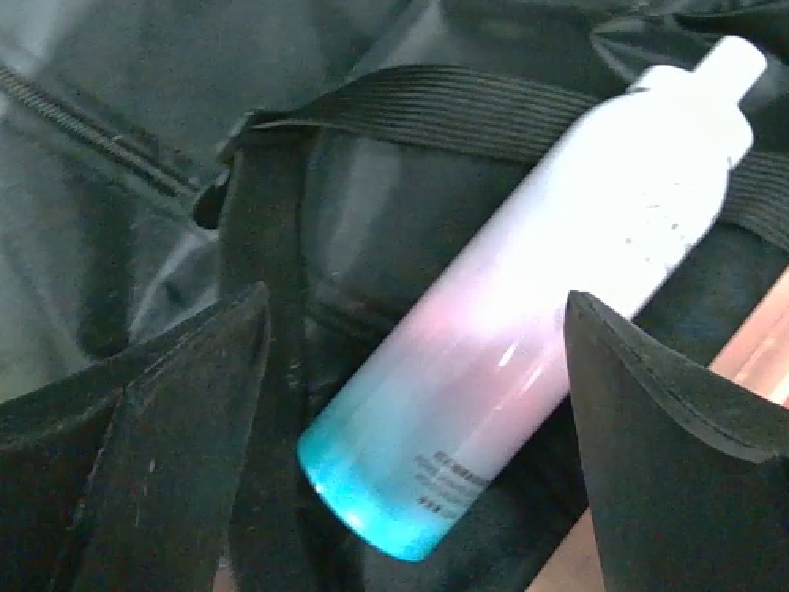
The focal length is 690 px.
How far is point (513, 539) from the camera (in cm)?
18.1
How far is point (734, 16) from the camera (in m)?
0.195
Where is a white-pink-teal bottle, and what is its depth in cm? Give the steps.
Location: (458, 387)
Edge pixels: (342, 520), (753, 47)
Span in the image = √((753 − 342)² + (520 − 47)²) = 627 px
Physical span ≈ 15.5 cm
Distance from the camera = focal length × physical span / span in the image = 690 × 15.5 / 627 = 17.1 cm
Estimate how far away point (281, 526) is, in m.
0.184
